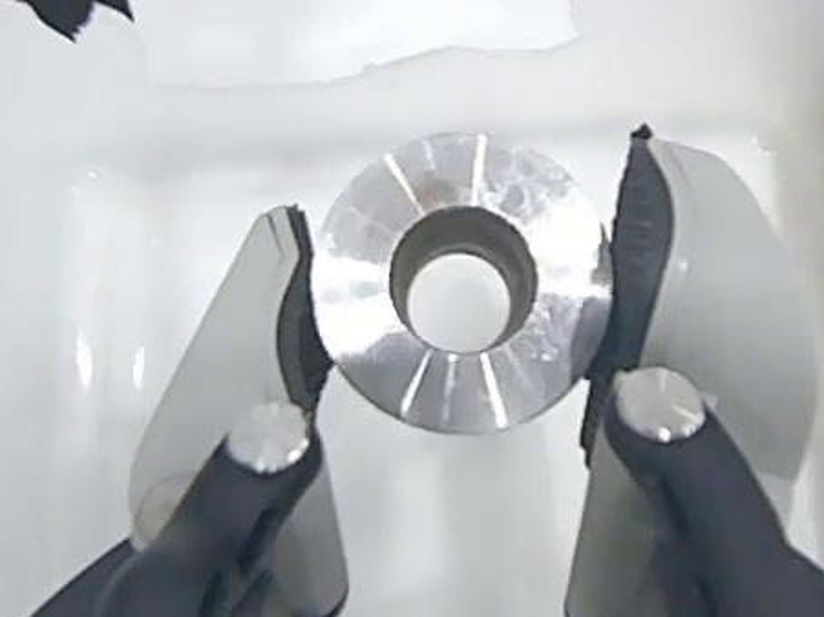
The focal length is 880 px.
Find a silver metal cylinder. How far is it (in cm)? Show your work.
Location: (479, 198)
Opposite edges: (461, 134), (461, 433)
Apparent span = 433 - 134 = 299 px
Physical span ≈ 3.9 cm
Depth = focal length * physical span / apparent span = 880 * 3.9 / 299 = 11.5 cm
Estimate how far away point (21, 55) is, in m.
0.151
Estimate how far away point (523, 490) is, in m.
0.195
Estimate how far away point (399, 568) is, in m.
0.189
